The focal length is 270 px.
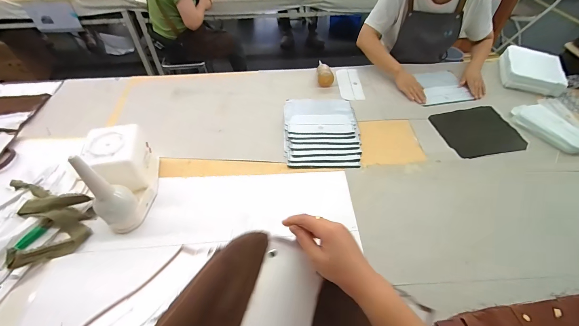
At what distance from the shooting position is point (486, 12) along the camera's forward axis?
1.09 metres

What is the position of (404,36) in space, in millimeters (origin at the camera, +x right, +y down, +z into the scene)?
(517, -569, 1204)

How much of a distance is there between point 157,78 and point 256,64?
4.048 feet

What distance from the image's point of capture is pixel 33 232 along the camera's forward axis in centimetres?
68.0

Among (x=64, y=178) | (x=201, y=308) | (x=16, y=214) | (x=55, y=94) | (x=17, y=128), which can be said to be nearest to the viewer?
(x=201, y=308)

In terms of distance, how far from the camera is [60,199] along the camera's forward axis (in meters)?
0.72

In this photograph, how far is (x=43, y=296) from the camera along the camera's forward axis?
61.7cm

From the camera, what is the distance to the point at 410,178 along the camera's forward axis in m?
0.85

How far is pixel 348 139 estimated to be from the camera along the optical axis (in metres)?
0.94

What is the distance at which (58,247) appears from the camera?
67.2 cm

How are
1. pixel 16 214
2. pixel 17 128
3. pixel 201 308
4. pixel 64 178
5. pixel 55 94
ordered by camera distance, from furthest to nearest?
pixel 55 94
pixel 17 128
pixel 64 178
pixel 16 214
pixel 201 308

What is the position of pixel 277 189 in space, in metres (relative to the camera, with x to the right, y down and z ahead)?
(-0.035, 0.082, 0.818)

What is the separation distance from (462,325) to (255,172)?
0.62 metres

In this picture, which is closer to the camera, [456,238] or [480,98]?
[456,238]

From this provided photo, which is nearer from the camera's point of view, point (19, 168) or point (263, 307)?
point (263, 307)

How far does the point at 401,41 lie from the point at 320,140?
683mm

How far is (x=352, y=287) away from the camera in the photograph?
31.0 cm

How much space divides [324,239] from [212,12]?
2.20 m

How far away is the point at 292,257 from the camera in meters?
0.37

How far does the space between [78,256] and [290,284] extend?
0.62 metres

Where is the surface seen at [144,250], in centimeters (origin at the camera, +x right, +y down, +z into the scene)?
(-38.2, 22.9, 70.4)

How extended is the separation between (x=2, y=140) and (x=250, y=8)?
6.217 ft

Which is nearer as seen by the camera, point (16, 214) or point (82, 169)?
point (82, 169)
